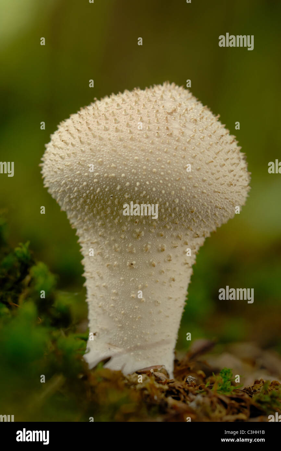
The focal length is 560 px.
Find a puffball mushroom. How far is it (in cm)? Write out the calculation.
Pixel: (143, 245)
Endpoints: (125, 373), (154, 87)
Apparent span = sqrt((154 - 125)^2 + (373 - 87)^2) = 287 px
Actual span ≈ 5.9 cm
Distance = focal length * actual span / apparent span = 560 * 5.9 / 287 = 11.5 cm
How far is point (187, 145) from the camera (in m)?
0.107
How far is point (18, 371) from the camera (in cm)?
8.8
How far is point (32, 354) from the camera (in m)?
0.087
